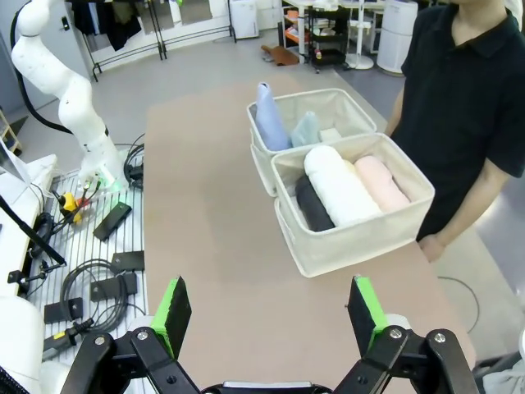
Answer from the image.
Prompt: Which 3D move takes the pink towel located at (376, 176) to the white roll located at (347, 201), stated as camera left/right, up/down and forward/back distances?
[a] 102 mm to the right, 57 mm down, 114 mm back
[b] 102 mm to the right, 57 mm up, 114 mm back
[c] 102 mm to the left, 57 mm up, 114 mm back
[d] 102 mm to the left, 57 mm down, 114 mm back
Response: [d] 102 mm to the left, 57 mm down, 114 mm back

Prompt: With the gripper camera view in mind, would the white roll be wider than 200 mm?
[a] No
[b] Yes
Response: [a] No

